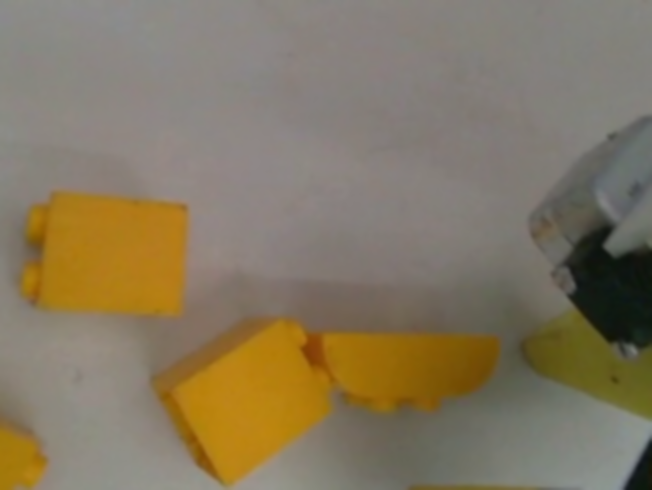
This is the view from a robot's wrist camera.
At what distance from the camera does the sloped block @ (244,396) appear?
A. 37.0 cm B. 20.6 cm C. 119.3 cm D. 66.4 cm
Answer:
B
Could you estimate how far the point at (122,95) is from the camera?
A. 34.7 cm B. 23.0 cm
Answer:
B
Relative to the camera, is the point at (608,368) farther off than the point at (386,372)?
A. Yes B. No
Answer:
A
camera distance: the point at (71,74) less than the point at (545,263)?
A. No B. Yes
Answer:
B
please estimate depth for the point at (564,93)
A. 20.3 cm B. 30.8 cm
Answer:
B
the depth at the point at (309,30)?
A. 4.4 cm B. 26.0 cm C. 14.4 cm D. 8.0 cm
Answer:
B
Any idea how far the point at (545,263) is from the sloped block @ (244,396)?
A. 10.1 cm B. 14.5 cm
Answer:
B
